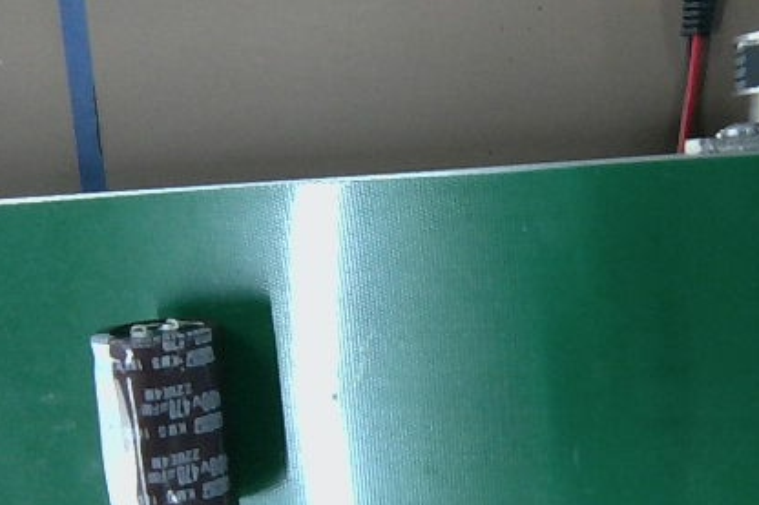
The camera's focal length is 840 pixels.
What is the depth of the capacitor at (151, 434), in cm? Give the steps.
Physical size: about 3.0 cm
Endpoints: (100, 442), (223, 425)
Size in pixels = sqrt((223 - 100)^2 + (442 - 425)^2) = 124 px
Distance from the camera = focal length * physical size / size in pixels = 840 * 3.0 / 124 = 20.3 cm
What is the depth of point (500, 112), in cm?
26.0
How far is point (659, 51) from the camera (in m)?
0.246
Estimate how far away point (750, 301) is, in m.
0.188
